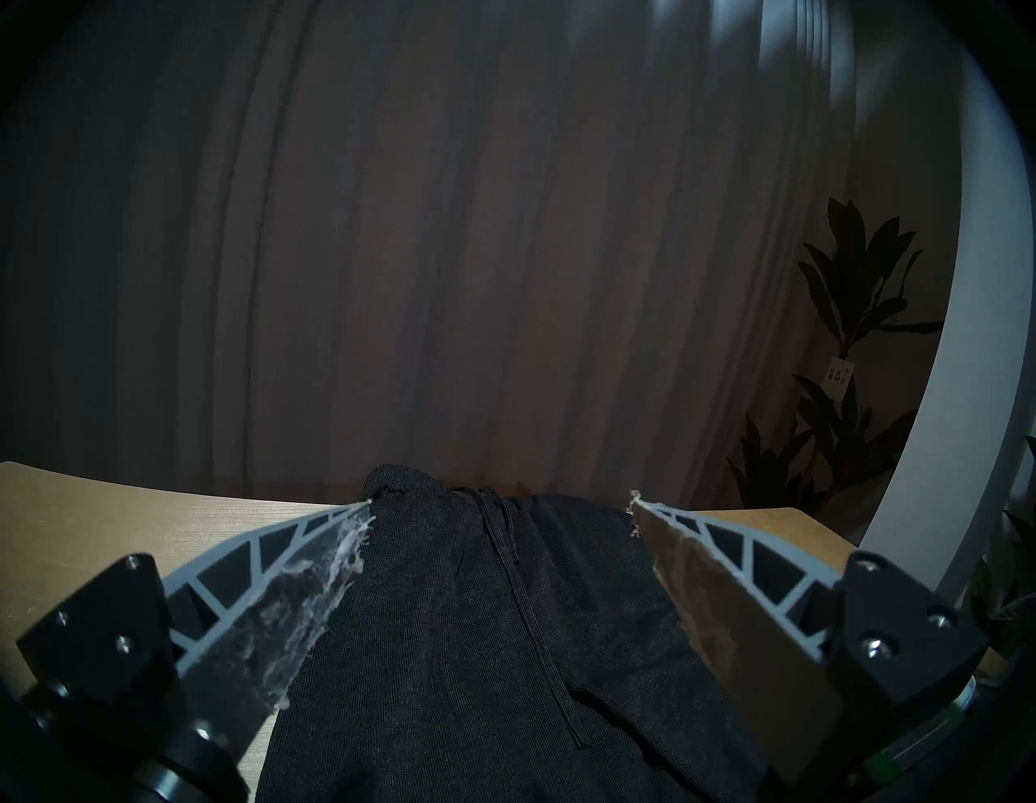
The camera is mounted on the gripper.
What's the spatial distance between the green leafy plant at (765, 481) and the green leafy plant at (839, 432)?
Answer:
27.7 cm
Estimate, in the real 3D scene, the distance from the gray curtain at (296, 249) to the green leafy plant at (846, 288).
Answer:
152.6 cm
